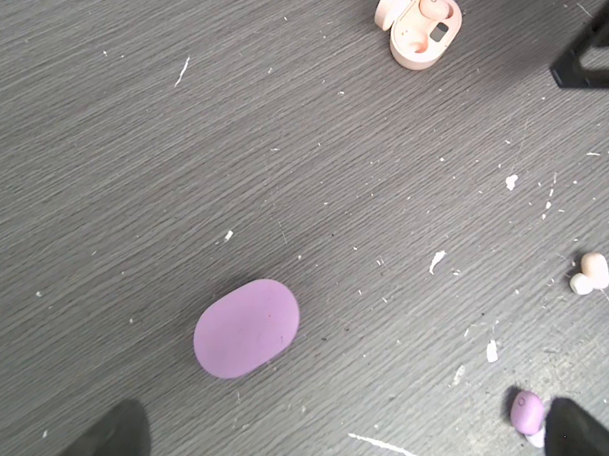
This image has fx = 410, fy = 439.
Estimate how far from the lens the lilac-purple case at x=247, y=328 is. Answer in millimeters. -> 226
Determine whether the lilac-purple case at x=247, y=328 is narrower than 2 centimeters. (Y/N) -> N
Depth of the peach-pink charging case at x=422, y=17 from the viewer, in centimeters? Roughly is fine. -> 29
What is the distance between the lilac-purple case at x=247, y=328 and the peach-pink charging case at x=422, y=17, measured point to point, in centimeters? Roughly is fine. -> 22
